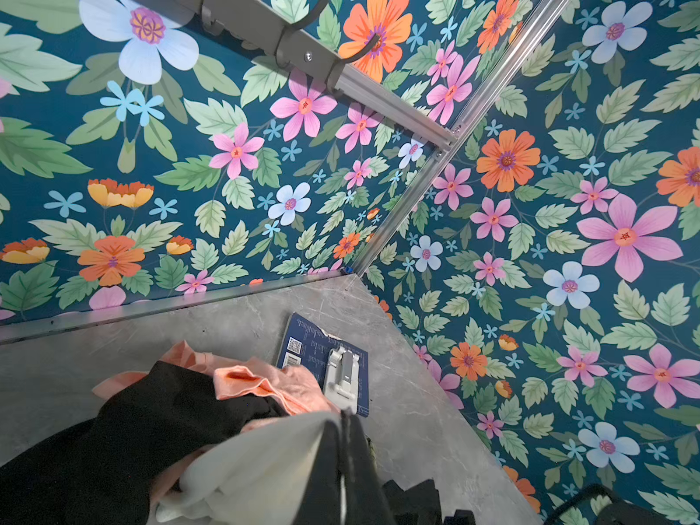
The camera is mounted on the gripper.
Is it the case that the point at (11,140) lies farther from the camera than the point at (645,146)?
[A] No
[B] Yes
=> [A]
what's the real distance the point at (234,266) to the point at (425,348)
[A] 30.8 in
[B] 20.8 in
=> [B]
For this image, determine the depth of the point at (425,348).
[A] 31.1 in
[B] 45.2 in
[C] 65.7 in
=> [A]
